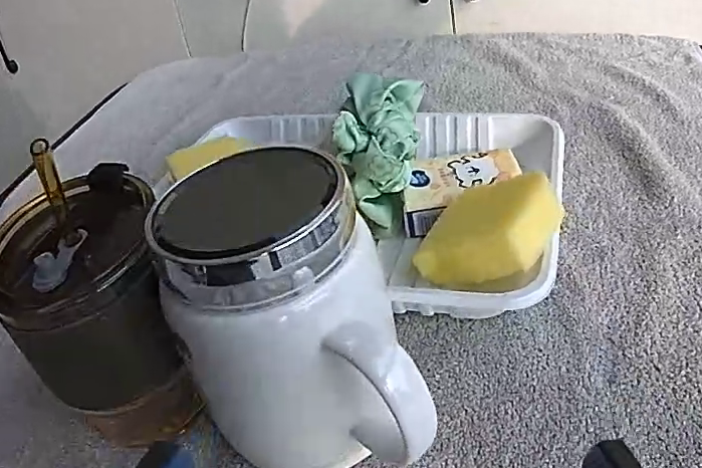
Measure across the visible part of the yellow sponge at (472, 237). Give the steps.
Real size ~ 7.9 cm
Opposite edges: (416, 252), (563, 213)
Size in pixels = sqrt((563 - 416)**2 + (252 - 213)**2) = 152 px
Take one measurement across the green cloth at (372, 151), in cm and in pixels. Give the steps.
Real size ~ 4.4 cm
Opposite edges: (334, 146), (412, 158)
Size in pixels = sqrt((412 - 334)**2 + (158 - 146)**2) = 79 px
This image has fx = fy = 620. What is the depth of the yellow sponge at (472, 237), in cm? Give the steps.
Distance from the camera = focal length * real size / size in pixels = 620 * 7.9 / 152 = 32.2 cm
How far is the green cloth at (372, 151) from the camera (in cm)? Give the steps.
Distance from the camera = focal length * real size / size in pixels = 620 * 4.4 / 79 = 34.5 cm
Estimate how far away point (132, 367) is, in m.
0.24
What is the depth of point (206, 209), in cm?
20.8
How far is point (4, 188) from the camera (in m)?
1.05
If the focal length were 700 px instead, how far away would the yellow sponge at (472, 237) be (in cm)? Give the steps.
Distance from the camera = focal length * real size / size in pixels = 700 * 7.9 / 152 = 36.4 cm
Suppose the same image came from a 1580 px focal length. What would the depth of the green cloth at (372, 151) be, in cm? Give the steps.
Distance from the camera = focal length * real size / size in pixels = 1580 * 4.4 / 79 = 88.0 cm
